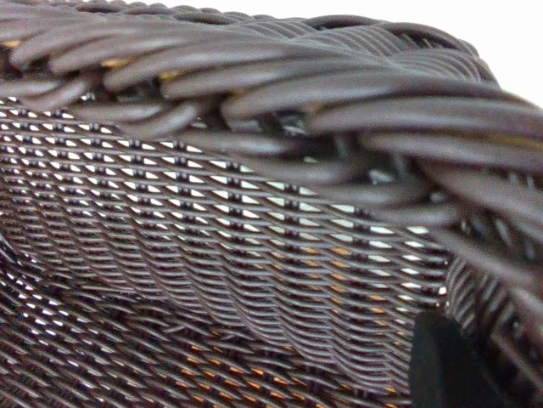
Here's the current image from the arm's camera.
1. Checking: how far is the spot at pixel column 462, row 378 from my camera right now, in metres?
0.093 m.
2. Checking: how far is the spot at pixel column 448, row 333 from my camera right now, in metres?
0.110 m.
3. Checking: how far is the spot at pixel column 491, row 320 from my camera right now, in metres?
0.119 m.
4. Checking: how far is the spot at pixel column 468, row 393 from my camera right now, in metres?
0.088 m.
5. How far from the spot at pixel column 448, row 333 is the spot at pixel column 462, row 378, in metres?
roughly 0.018 m
